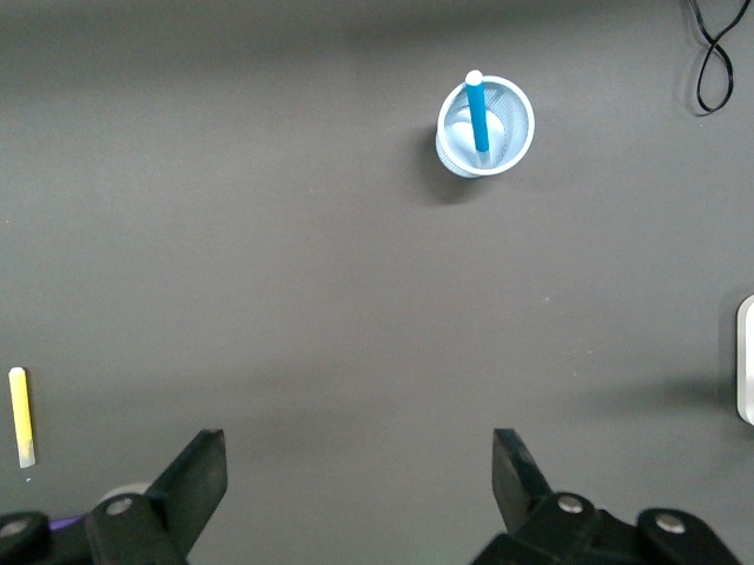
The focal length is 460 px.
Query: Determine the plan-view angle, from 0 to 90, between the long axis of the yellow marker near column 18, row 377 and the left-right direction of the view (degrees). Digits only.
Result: 89
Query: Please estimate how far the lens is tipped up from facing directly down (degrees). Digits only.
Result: 8
